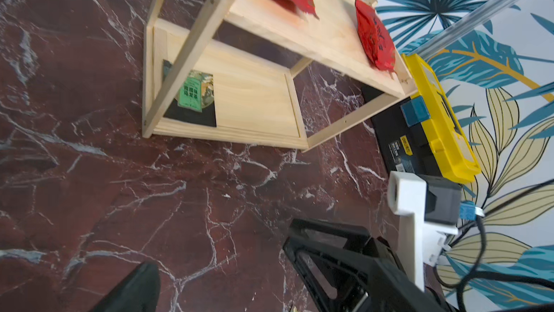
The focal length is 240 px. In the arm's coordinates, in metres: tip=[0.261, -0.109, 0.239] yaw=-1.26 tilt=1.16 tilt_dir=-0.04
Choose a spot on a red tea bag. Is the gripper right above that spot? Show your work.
Red tea bag: pixel (374, 36)
Where the gripper would land: (126, 286)
Gap right in the image ≈ 0.168 m
Gap up in the image ≈ 0.258 m
Image right, in the arm's axes = (cos(yaw), sin(yaw)) = (cos(-1.26), sin(-1.26)) = (0.306, -0.952)
Image up, in the arm's axes = (-sin(yaw), cos(yaw)) = (0.952, 0.306)
Move = gap right · image right + gap up · image up = 0.168 · (0.306, -0.952) + 0.258 · (0.952, 0.306) = (0.297, -0.081) m
Target = tip + move = (0.261, -0.109) + (0.297, -0.081) = (0.558, -0.190) m
Length of the move = √(0.297² + (-0.081)²) = 0.308 m
Lined up (within 0.02 m)? 0.308 ≥ 0.02, so no
